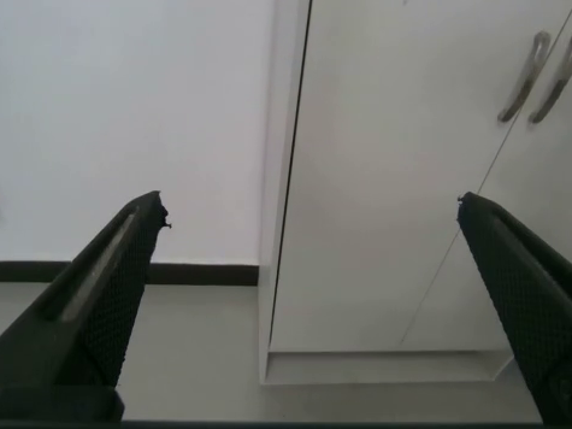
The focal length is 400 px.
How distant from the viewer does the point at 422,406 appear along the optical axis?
764mm

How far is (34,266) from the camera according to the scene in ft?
2.648

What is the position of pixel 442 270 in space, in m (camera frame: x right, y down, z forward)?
(0.224, 0.081, 0.563)

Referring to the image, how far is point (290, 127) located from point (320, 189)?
0.088 m

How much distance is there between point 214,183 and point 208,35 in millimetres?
257

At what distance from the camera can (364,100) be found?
0.380 m

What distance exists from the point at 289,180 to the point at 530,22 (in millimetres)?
266

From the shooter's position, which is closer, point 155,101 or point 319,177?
point 319,177

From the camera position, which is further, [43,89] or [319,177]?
[43,89]

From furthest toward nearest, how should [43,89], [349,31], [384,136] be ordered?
[43,89] → [384,136] → [349,31]

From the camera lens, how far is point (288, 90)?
36.7 cm

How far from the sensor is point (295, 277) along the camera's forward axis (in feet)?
1.768

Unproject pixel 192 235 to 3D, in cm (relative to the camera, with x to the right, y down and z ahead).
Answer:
(-19.4, 4.3, 80.3)

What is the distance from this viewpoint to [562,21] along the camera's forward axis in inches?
13.97

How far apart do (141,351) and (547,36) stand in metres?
0.791

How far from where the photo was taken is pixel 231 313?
84.3cm

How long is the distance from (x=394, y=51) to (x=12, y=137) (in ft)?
2.051

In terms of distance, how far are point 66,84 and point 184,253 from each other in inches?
15.22

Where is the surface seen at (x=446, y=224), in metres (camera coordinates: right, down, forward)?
(0.205, 0.013, 0.503)

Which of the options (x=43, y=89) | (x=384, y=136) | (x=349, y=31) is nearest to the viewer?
(x=349, y=31)

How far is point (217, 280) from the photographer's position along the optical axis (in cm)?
87.5

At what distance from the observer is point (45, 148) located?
2.164 ft

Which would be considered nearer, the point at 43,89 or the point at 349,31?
the point at 349,31
